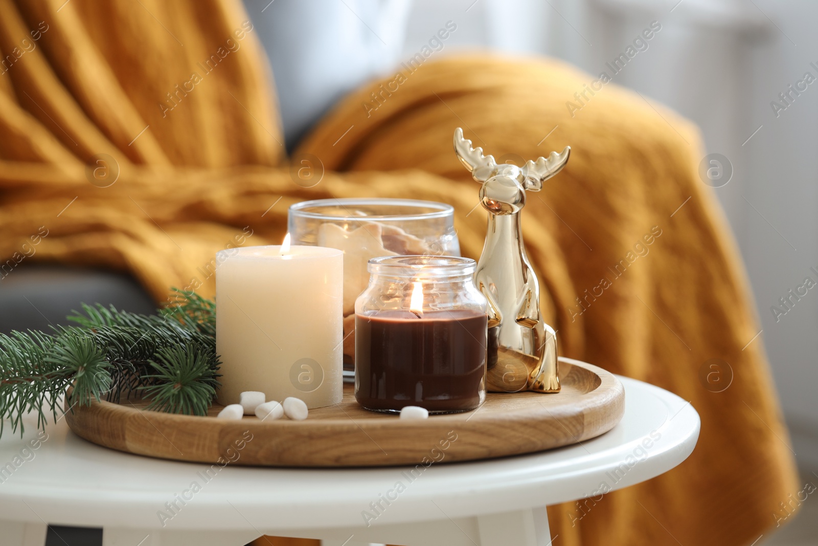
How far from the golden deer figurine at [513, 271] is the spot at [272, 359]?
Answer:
162mm.
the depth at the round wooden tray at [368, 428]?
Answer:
608mm.
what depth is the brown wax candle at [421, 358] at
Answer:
657mm.
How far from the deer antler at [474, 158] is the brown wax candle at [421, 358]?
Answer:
149mm.
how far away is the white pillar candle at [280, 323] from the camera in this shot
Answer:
676mm.
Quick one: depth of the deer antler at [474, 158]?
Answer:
745mm.
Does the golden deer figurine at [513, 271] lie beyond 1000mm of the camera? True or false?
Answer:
False.
